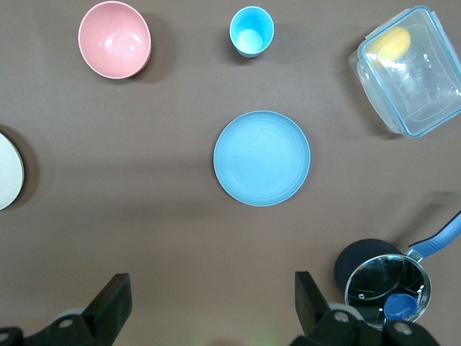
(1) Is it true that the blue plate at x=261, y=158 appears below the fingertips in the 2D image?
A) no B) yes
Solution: A
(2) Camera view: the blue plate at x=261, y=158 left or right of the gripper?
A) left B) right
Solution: B
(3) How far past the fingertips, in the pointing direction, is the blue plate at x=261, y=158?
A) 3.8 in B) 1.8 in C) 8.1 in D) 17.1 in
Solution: D
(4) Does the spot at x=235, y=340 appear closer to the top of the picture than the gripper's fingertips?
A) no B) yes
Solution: A
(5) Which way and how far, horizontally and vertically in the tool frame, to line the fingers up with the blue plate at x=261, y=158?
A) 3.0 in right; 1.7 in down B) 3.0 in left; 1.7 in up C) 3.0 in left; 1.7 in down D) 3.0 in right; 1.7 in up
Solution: D
